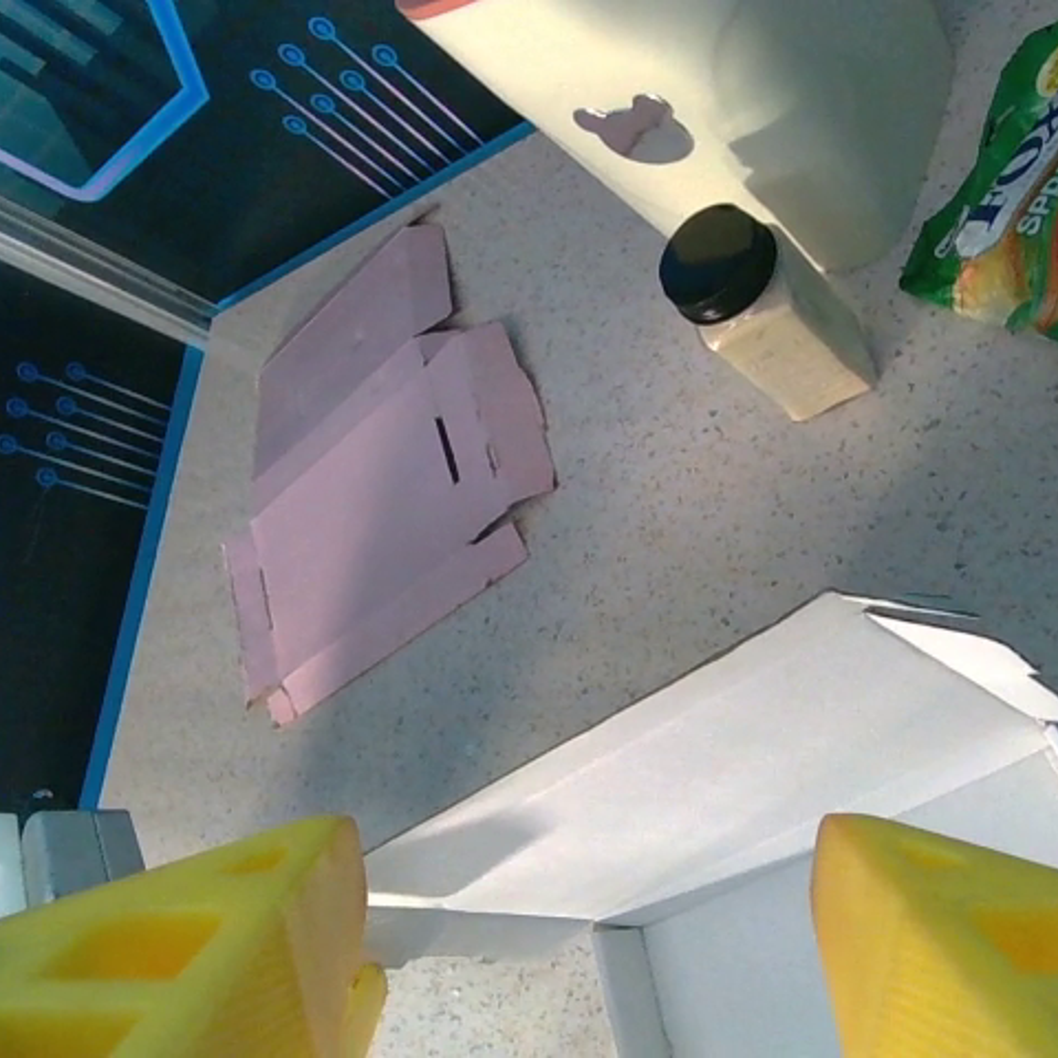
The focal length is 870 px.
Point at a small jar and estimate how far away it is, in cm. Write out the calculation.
Pixel: (770, 314)
Opposite edges: (723, 358), (812, 269)
Apparent size = sqrt((812 - 723)**2 + (358 - 269)**2) = 126 px
Physical size ~ 4.6 cm
Depth = focal length * physical size / apparent size = 870 * 4.6 / 126 = 31.8 cm
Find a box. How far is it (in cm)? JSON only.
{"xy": [662, 832], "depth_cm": 27.9}
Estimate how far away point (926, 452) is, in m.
0.349
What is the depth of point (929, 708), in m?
0.243
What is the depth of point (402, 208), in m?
0.692
